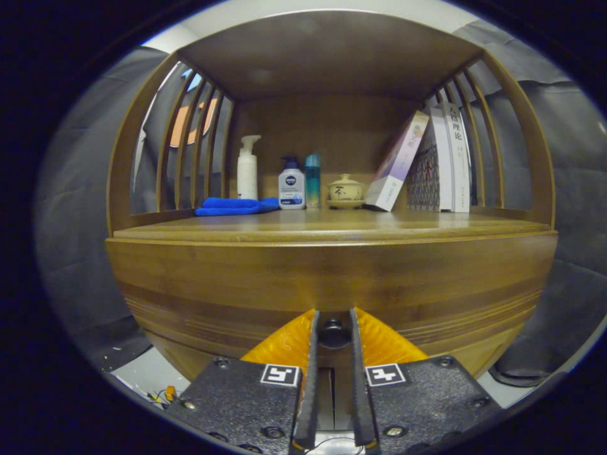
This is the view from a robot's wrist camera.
Quick one: how much further out is the surface at 221,247 than the drawer knob near 334,333?
[A] 2.6 cm
[B] 4.3 cm
=> A
how about the surface at 500,169, is it farther than 10 cm from the camera
[A] Yes
[B] No
=> A
Please tell me the depth of the surface at 391,163 as seen from the camera.
[A] 12.4 cm
[B] 31.6 cm
[C] 19.8 cm
=> B
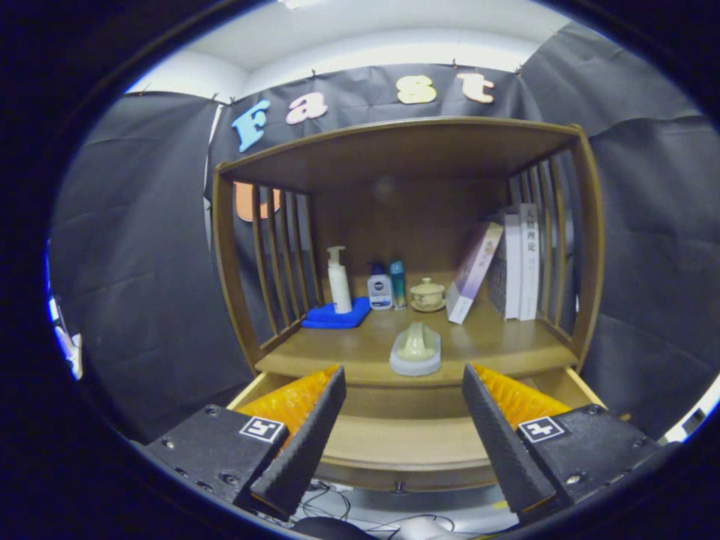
Quick one: how much further out is the pump bottle near 338,282 than the surface at 521,227?
[A] 13.2 cm
[B] 21.3 cm
=> B
how about the countertop near 506,348, is it farther than 13 cm from the camera
[A] No
[B] Yes
=> B
Please tell me the depth of the drawer near 402,439 as seen from the camera.
[A] 48.2 cm
[B] 27.6 cm
[C] 84.5 cm
[D] 15.7 cm
=> B
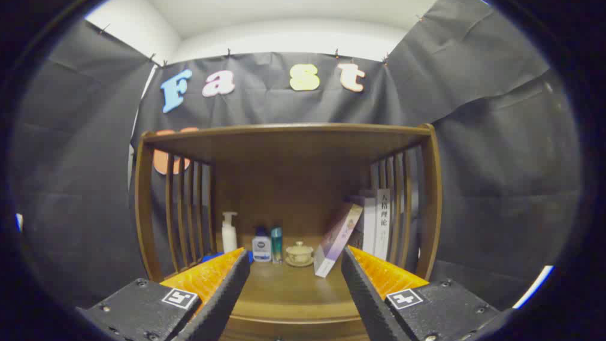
Quick one: how much further out is the white pump bottle near 229,232 than the leaning box near 336,240?
[A] 7.3 cm
[B] 11.4 cm
[C] 17.7 cm
[D] 27.6 cm
=> A
how about the lidded cup near 299,253, is it farther than 70 cm from the camera
[A] Yes
[B] No
=> B
Please tell me the depth of the small blue-capped bottle near 261,247 as seen from the camera.
[A] 54.9 cm
[B] 25.1 cm
=> A
